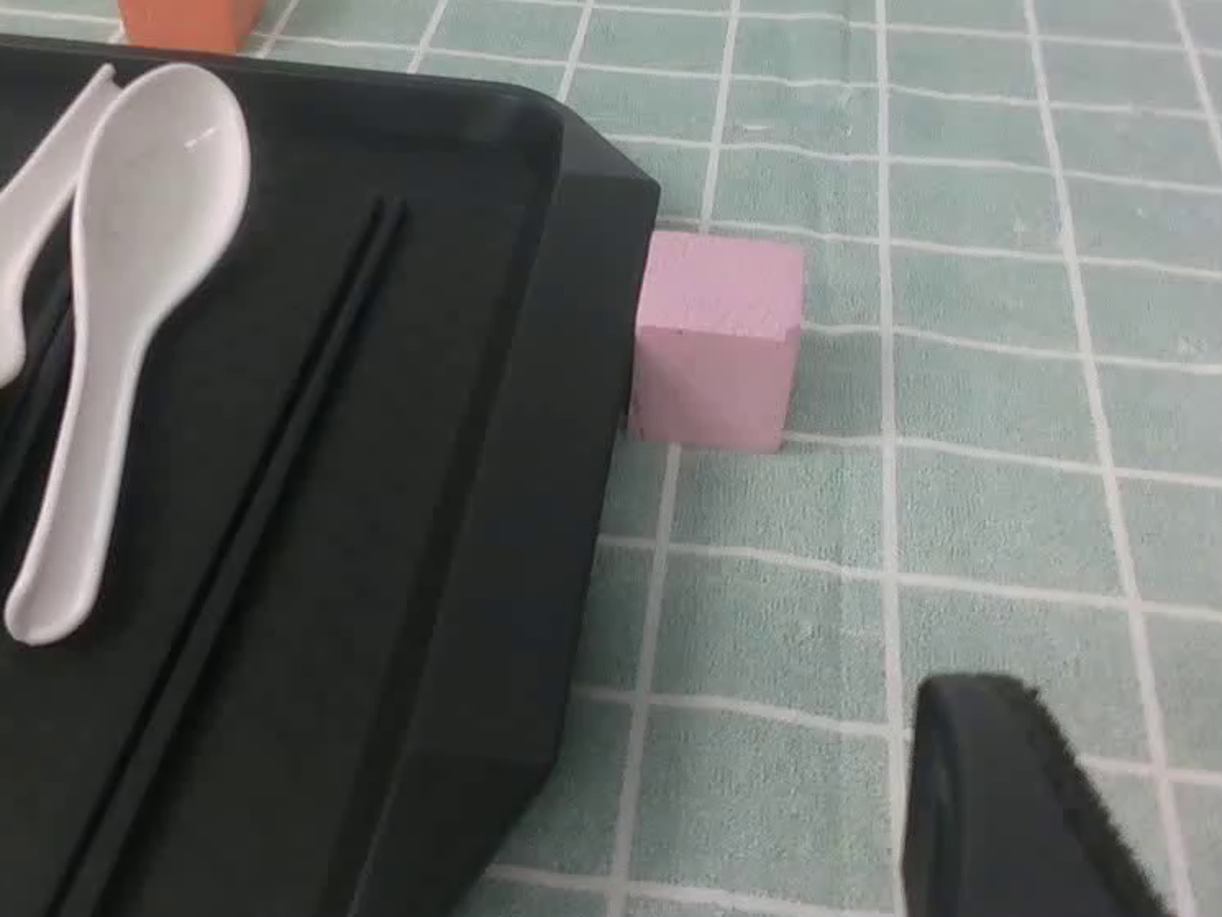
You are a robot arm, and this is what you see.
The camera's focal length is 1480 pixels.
A gripper closing on the pale pink cube needs an opening of about 34 mm.
In this image, the depth of the white spoon is roughly 332 mm.
